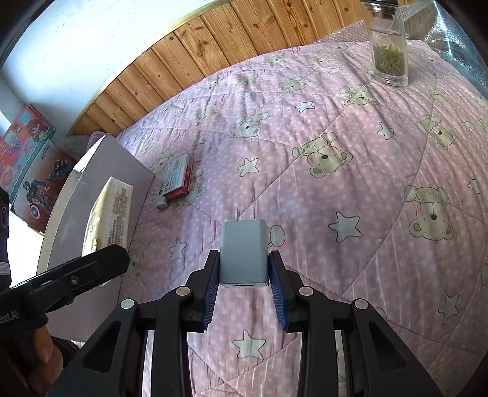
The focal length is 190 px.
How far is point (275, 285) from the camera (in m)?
0.098
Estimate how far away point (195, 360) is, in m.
0.131
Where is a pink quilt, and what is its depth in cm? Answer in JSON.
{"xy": [365, 178], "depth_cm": 14.9}
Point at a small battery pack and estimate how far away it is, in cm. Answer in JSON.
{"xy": [243, 266], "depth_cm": 10.8}
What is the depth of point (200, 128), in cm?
32.2
